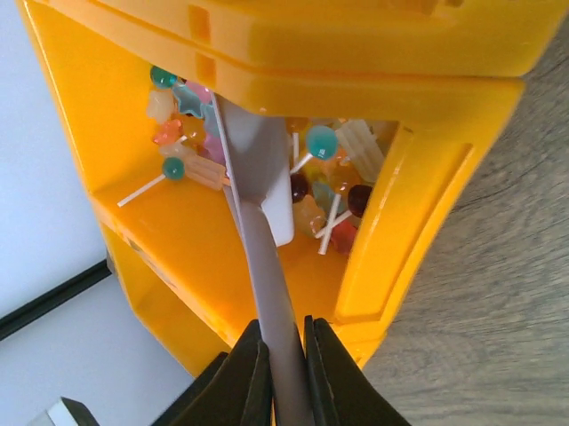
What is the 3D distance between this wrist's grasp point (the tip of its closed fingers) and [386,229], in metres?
0.044

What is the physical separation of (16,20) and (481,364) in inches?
15.38

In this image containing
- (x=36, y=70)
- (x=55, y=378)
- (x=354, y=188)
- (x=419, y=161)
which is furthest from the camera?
(x=55, y=378)

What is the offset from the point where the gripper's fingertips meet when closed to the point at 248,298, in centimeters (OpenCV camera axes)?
(-1.9, 0.8, 7.8)

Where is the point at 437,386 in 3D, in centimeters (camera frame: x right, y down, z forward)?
(9.0, 10.0, 19.8)

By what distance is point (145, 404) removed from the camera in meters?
0.651

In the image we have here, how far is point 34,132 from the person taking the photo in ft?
1.168

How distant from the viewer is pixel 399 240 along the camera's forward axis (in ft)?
0.365

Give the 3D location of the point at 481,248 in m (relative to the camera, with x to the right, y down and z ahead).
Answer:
(0.081, 0.015, 0.140)

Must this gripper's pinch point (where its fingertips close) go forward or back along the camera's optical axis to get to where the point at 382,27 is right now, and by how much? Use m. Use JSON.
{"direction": "back", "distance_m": 0.024}

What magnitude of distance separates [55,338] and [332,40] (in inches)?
30.56

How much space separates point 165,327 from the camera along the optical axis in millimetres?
277

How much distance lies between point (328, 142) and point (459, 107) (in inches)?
2.66

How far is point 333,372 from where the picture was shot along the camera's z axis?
6.3cm

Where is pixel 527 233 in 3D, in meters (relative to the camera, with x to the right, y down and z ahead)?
(0.089, 0.008, 0.125)

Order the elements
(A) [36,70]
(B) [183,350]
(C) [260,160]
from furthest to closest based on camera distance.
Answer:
(A) [36,70] → (B) [183,350] → (C) [260,160]

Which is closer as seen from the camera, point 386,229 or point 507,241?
point 386,229

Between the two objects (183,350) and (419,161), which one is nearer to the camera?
(419,161)

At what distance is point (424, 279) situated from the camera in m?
0.167

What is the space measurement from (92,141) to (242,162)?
12.0 centimetres

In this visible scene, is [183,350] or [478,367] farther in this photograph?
[183,350]

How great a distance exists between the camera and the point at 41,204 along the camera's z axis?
450 mm

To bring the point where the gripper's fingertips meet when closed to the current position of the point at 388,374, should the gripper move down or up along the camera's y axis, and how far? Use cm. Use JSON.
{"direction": "down", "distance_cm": 7.1}

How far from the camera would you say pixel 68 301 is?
68.5cm

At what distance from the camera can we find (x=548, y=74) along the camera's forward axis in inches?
3.94

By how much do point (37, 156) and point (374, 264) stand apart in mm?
413

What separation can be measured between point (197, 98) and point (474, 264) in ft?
0.517
